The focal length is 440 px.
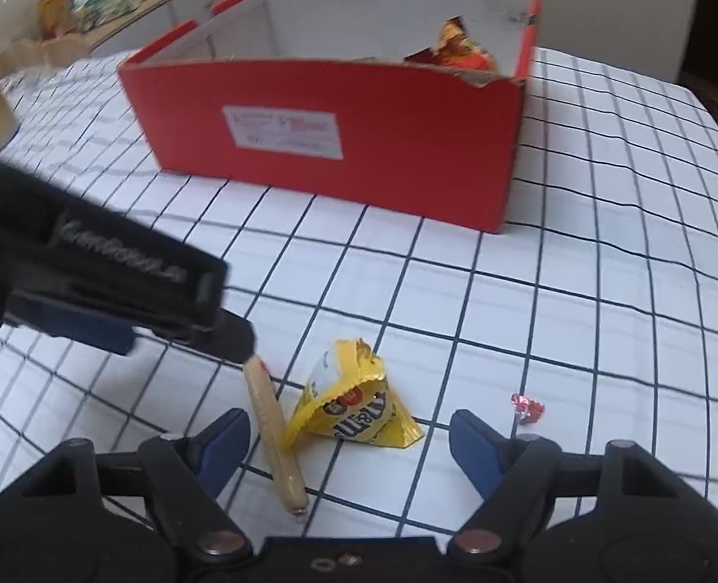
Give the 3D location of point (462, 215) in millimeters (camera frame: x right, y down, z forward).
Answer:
(62, -46, 254)

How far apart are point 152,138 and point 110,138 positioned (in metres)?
0.145

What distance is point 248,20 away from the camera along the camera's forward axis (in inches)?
14.27

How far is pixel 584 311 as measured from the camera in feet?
0.714

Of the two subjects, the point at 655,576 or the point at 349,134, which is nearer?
the point at 655,576

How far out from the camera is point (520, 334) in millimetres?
213

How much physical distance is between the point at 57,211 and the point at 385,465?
161mm

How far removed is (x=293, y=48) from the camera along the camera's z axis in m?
0.412

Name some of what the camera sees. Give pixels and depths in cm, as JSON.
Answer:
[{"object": "sausage stick", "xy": [275, 431], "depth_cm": 18.5}, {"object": "orange-and-red snack packet", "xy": [464, 47], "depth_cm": 24.0}, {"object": "open red cardboard box", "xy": [361, 150], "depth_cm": 24.2}, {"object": "red sweet wrapper", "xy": [526, 406], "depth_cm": 18.8}, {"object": "yellow candy bag", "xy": [356, 404], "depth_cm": 16.8}, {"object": "worktop", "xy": [625, 245], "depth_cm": 24.2}]

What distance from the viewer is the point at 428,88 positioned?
0.622 feet

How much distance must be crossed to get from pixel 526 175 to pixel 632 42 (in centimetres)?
100.2

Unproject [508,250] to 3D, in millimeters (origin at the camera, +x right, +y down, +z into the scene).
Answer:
(88, -25, 247)

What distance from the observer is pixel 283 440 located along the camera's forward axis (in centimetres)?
18.1

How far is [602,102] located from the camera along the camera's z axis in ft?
1.152

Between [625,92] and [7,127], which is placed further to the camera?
[7,127]

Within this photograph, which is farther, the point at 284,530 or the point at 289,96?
the point at 289,96

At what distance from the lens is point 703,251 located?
0.235 metres

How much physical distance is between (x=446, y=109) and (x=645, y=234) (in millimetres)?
166
